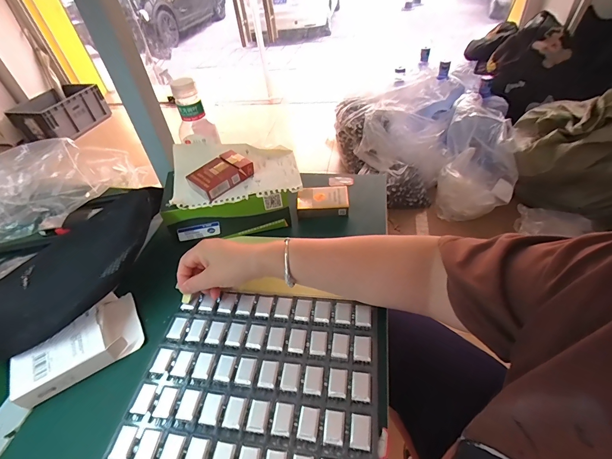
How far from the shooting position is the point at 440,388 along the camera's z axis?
680 millimetres

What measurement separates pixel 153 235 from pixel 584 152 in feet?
4.448

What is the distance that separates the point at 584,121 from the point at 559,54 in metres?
0.697

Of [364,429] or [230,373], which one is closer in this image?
[364,429]

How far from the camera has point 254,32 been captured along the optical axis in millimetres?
2412

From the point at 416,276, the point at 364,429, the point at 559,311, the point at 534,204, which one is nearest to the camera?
the point at 559,311

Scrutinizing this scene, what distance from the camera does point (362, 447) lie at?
31.1 centimetres

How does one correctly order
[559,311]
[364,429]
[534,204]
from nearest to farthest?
[559,311] < [364,429] < [534,204]

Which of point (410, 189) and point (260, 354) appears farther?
point (410, 189)

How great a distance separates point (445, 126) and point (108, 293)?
5.342 ft

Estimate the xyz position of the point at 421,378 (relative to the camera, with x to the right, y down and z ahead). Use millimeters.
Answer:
(251, 327, 700)

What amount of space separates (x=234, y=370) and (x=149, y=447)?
106 millimetres

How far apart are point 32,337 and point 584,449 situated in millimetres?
550

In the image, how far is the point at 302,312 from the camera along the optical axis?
0.418 metres

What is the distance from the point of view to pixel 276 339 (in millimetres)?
393

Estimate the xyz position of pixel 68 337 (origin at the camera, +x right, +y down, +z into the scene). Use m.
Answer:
(-0.288, 0.131, 0.388)

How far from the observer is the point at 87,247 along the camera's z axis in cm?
50.9

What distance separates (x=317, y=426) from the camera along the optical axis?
1.070 feet

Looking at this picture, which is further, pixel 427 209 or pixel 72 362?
pixel 427 209

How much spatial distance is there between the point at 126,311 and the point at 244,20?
2.558m

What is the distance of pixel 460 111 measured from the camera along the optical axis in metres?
1.337

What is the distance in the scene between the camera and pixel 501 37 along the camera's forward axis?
152.8 cm

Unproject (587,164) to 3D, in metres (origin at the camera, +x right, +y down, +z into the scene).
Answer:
(0.983, -0.228, 1.117)
